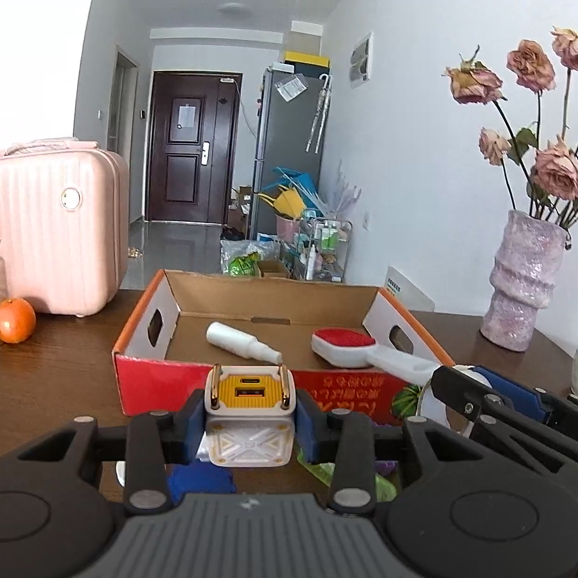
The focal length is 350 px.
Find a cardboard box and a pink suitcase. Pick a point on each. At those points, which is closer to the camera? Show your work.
Cardboard box: pixel (267, 267), depth ≈ 244.6 cm
Pink suitcase: pixel (54, 199), depth ≈ 37.8 cm
Comparison: 37.8 < 244.6
Closer to the camera: pink suitcase
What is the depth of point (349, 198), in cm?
206.3
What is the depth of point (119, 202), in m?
0.46
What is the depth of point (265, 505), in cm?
5.7
